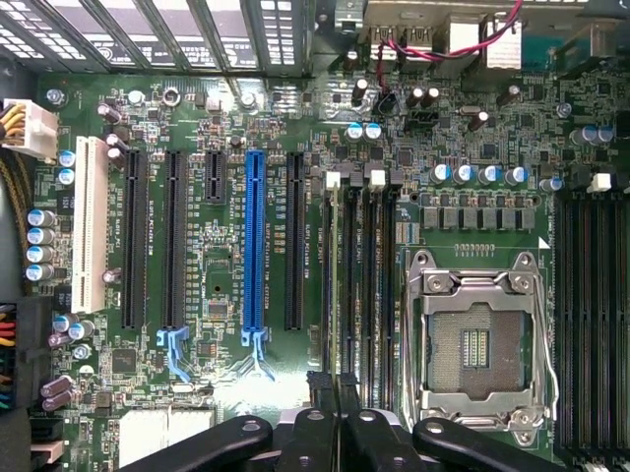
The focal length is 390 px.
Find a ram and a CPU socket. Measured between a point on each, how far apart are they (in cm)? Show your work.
Ram: at (330, 286), depth ~ 20.1 cm
CPU socket: at (476, 343), depth ~ 20.3 cm
Difference in the image plane ~ 8.3 cm
Depth difference = 20.3 - 20.1 = 0.2 cm
Straight-line distance = sqrt(difference in the image plane**2 + depth difference**2) = sqrt(8.3**2 + 0.2**2) = 8.3 cm
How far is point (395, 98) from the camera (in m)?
0.19
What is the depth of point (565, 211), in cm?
20.7
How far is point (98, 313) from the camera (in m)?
0.20
